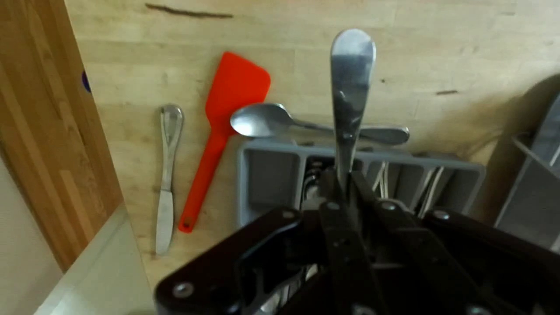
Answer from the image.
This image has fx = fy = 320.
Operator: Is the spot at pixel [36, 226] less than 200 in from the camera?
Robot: Yes
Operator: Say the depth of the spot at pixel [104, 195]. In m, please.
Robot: Approximately 1.633 m.
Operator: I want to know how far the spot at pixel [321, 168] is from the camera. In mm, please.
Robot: 368 mm, roughly.
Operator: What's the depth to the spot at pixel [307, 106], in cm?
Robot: Looks like 34.5 cm.
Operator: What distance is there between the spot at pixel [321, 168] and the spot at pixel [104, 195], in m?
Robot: They're about 1.591 m apart.
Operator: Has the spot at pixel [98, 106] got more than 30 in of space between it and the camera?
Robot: No
